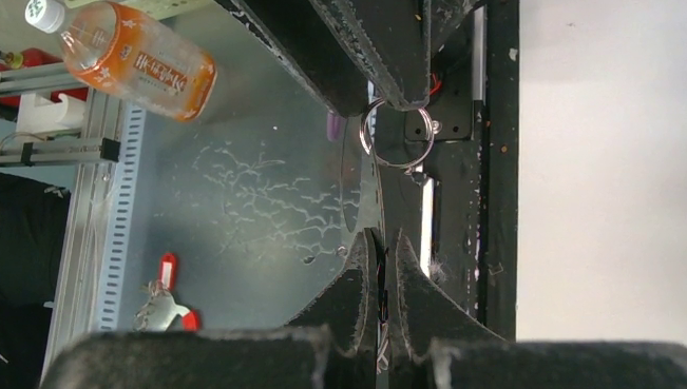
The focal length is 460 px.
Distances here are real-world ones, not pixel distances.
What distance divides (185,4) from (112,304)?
41.2cm

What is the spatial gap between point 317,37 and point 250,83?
0.48 meters

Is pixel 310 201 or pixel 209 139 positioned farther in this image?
pixel 209 139

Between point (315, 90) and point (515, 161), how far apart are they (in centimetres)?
36.1

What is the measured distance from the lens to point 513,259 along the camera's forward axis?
16.76 inches

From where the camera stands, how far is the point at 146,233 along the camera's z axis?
62.2cm

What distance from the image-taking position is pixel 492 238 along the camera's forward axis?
439 millimetres

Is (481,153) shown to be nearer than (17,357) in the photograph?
Yes

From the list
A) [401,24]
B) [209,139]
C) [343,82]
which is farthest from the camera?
[209,139]

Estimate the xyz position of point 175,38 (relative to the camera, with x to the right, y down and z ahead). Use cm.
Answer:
(-19.1, -18.0, 54.0)

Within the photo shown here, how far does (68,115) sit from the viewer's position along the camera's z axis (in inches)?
27.96

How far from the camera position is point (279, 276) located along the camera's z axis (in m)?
0.52

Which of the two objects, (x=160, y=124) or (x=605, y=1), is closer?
(x=605, y=1)

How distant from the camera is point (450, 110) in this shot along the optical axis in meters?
0.46

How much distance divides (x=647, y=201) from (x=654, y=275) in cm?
6.5

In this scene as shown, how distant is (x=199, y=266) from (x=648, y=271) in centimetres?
48.4

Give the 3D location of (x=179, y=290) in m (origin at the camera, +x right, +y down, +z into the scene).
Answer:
(-0.199, 0.118, 0.582)

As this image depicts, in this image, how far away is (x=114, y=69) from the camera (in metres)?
0.49

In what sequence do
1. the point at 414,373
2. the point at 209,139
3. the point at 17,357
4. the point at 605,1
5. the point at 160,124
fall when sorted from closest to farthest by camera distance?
1. the point at 414,373
2. the point at 605,1
3. the point at 209,139
4. the point at 160,124
5. the point at 17,357

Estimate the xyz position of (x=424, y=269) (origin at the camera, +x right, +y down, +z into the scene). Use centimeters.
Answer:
(8.3, 7.5, 45.4)

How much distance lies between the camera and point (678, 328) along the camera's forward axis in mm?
355

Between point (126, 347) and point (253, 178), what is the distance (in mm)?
534

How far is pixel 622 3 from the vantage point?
412mm
